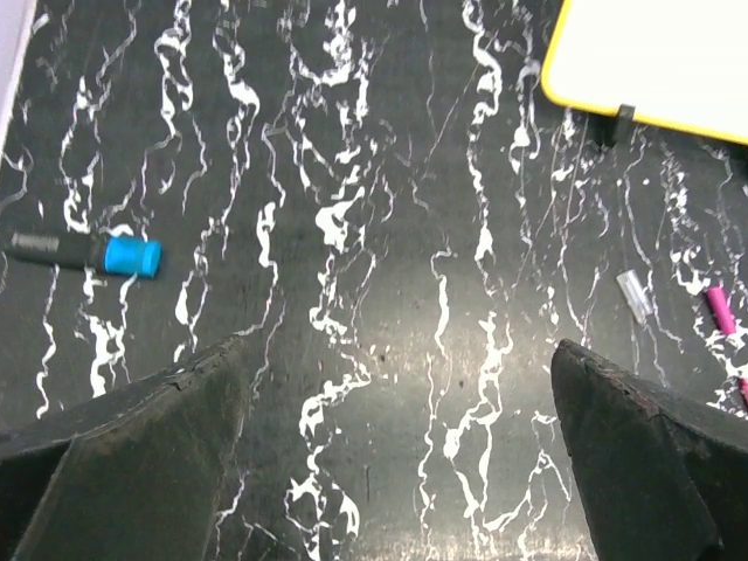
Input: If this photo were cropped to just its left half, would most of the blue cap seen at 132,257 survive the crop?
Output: yes
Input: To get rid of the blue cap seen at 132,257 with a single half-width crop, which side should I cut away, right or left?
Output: left
